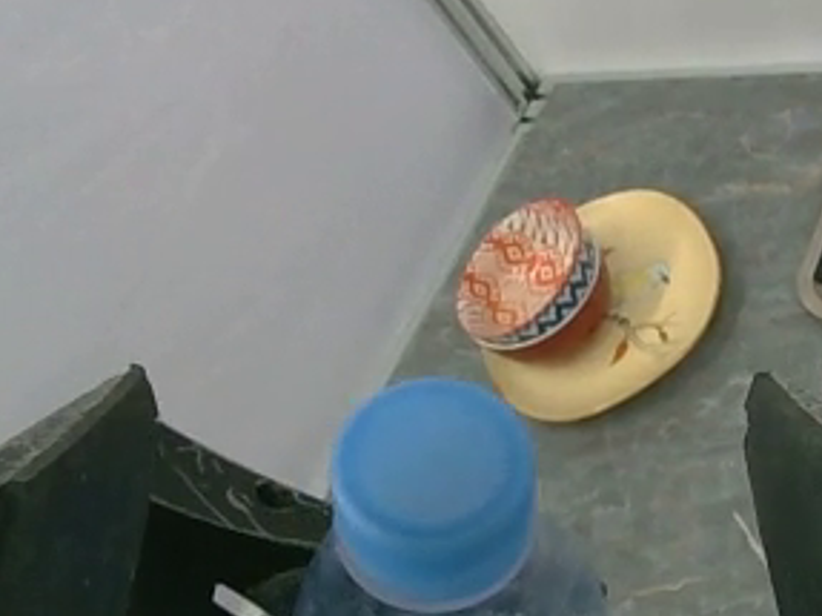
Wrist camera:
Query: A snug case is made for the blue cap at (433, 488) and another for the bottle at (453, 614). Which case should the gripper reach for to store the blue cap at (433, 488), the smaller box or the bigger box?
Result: the smaller box
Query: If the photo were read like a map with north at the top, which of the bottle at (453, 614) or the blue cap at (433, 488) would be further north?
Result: the blue cap
